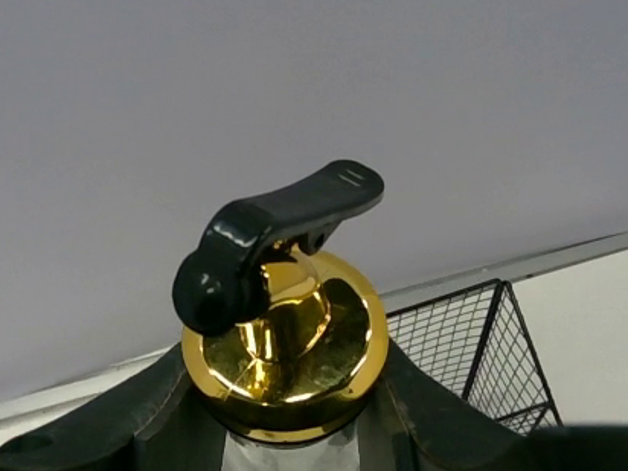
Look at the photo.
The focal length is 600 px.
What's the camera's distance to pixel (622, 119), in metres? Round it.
around 0.62 m
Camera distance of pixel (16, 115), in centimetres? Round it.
around 41 cm
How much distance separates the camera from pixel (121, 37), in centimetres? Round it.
around 39 cm
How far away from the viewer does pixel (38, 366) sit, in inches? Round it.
around 24 in
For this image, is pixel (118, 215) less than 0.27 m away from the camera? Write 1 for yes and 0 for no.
0
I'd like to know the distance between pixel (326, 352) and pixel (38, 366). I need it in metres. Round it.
around 0.60 m
